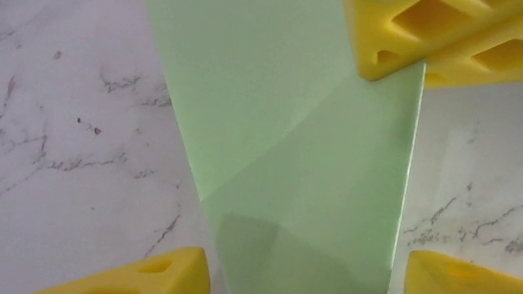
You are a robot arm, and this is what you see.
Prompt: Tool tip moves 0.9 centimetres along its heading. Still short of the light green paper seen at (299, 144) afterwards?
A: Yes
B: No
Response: A: Yes

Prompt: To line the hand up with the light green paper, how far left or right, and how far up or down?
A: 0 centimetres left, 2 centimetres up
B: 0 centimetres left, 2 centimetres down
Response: A: 0 centimetres left, 2 centimetres up

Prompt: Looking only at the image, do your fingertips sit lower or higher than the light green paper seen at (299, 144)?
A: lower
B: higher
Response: A: lower

